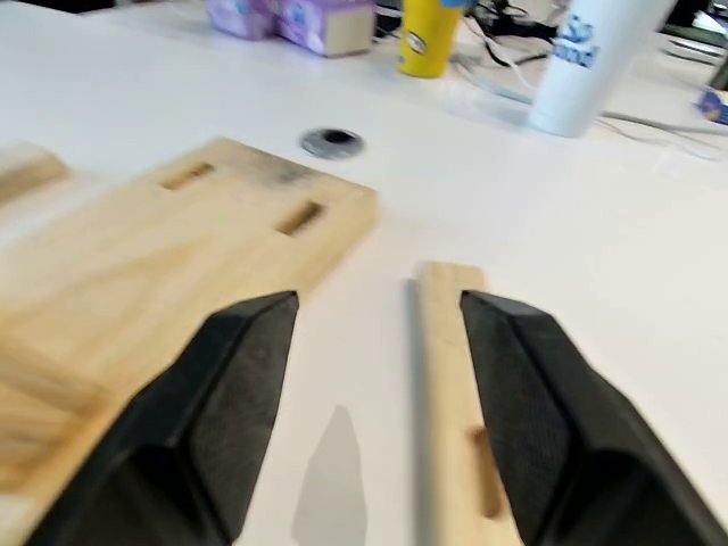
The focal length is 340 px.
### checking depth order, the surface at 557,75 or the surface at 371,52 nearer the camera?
the surface at 557,75

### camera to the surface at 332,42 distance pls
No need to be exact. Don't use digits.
four hundred eighty-seven millimetres

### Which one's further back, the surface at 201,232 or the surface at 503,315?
the surface at 201,232

